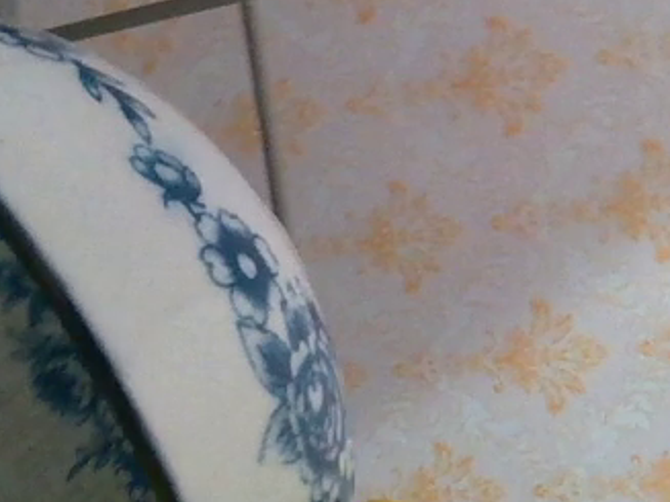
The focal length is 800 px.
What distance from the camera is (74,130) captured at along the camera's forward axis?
76mm

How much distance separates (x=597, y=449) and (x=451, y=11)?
0.768 ft

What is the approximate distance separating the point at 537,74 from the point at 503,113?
0.025 meters

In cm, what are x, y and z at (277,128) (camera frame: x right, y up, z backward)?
(-3.1, 6.6, -42.7)

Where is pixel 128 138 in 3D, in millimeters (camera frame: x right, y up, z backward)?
(-21, 12, -82)

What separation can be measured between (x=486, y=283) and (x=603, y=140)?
91 mm

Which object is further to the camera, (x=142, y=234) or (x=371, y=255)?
(x=371, y=255)

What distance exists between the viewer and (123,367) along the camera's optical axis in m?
0.066

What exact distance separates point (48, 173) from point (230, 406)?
2.7cm

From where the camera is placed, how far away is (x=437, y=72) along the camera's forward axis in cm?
40.3

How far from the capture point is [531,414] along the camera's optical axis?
0.422 metres

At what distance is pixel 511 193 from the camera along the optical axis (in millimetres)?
405

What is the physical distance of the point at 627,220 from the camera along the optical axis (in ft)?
1.290

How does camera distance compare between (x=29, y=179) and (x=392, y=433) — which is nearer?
(x=29, y=179)

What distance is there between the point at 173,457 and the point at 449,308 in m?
0.363

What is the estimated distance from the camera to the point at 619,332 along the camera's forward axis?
40.4cm

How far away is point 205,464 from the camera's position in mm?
70

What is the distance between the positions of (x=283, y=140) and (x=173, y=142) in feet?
1.125

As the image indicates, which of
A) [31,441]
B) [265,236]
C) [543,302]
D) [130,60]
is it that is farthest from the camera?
[130,60]

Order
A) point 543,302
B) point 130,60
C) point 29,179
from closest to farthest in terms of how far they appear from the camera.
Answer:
point 29,179
point 543,302
point 130,60

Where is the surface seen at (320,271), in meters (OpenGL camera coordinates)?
(-0.008, -0.011, -0.436)

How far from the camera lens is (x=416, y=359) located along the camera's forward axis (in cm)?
43.1

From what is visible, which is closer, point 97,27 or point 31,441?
point 31,441
